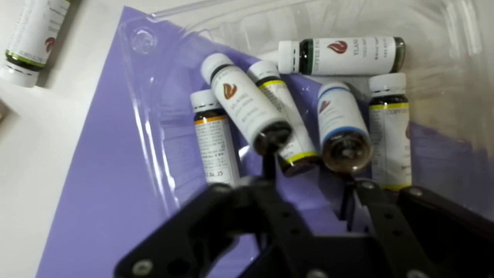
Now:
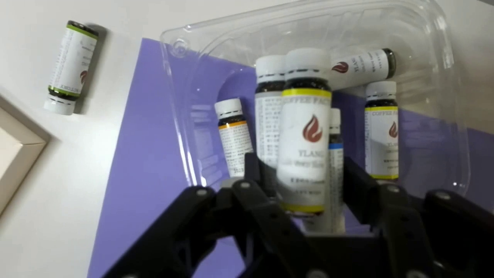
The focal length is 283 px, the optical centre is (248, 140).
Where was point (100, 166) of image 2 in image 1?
[62, 150]
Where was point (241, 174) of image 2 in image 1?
[219, 179]
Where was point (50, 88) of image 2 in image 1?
[7, 53]
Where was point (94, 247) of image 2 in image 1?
[47, 240]
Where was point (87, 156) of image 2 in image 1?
[48, 137]
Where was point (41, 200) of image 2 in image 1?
out of view
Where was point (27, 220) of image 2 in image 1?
out of view
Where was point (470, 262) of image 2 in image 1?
on the gripper
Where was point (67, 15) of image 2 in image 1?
out of view
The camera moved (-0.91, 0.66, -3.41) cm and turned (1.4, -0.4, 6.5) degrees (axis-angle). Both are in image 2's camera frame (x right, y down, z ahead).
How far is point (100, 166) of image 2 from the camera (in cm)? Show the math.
Match in image 1: (62, 150)
Lens distortion: small
With the camera's turn undone = (62, 150) rotated by (-1.4, 0.4, -6.5) degrees = (67, 178)
Shift in x = 67 - 100 = -33 px
Pixels from centre = 67 - 248 = -181 px
Depth = (focal length * move right - pixels from centre * move ahead) / shift = (283 * (-0.91) - (-181) * (-3.41)) / (-33) = (-257.53 - 617.21) / (-33) = -874.74 / (-33) = 26.5 cm
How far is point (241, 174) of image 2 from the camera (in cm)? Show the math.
Match in image 1: (219, 179)
Lens distortion: small
With the camera's turn undone = (219, 179) rotated by (-1.4, 0.4, -6.5) degrees = (226, 189)
Shift in x = 226 - 241 = -15 px
Pixels from centre = 226 - 248 = -22 px
Depth = (focal length * move right - pixels from centre * move ahead) / shift = (283 * (-0.91) - (-22) * (-3.41)) / (-15) = (-257.53 - 75.02) / (-15) = -332.55 / (-15) = 22.2 cm
